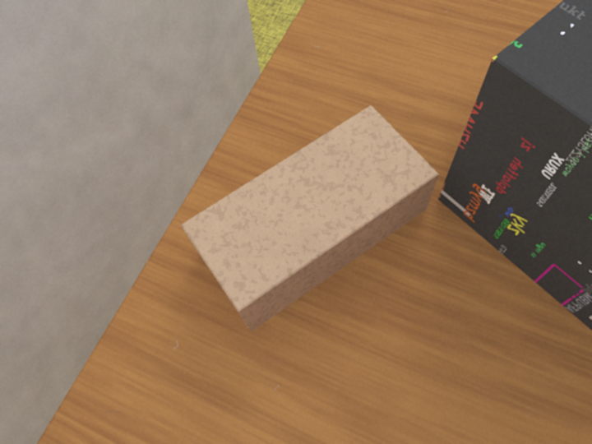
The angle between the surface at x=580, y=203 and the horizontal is 90°.
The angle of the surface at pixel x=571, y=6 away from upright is 90°.
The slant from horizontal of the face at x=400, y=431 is 0°.
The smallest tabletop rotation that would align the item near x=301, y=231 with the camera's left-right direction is 35°.
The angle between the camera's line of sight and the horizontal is 64°.
